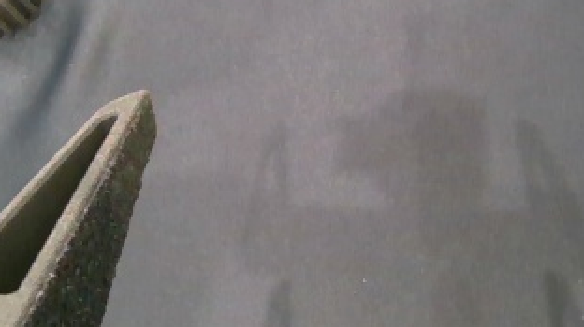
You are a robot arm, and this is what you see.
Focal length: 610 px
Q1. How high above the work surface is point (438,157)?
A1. about 0.0 cm

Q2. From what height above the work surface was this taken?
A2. about 23.1 cm

